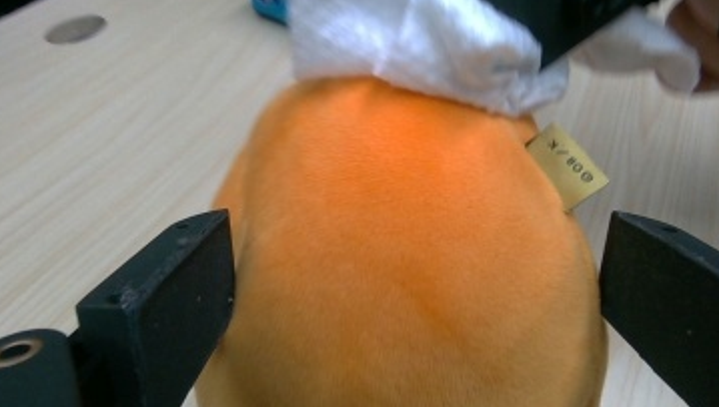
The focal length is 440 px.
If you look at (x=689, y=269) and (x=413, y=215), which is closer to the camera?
(x=689, y=269)

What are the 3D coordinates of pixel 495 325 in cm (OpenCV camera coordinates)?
(2.6, 2.3, 8.2)

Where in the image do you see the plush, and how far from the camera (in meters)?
(405, 283), 0.083 meters

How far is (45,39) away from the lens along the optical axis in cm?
37.7

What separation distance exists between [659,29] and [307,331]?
10.8cm

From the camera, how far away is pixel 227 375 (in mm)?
84

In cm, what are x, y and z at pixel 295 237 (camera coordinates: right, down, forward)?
(-1.3, 0.7, 9.1)

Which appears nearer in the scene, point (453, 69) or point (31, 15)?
point (453, 69)

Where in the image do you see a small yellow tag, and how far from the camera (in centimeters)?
(569,167), 9.9 centimeters

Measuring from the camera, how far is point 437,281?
0.275 ft

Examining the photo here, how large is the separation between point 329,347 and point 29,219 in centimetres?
23.9

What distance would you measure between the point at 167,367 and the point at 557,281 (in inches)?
2.82

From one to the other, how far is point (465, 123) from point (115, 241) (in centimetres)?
20.6

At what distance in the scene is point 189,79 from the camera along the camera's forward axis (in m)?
0.319

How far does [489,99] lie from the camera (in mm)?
93

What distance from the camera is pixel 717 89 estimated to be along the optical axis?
150mm

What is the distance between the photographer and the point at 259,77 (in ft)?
1.029

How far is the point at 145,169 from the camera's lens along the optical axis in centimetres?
26.3

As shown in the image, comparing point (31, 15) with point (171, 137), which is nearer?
point (171, 137)
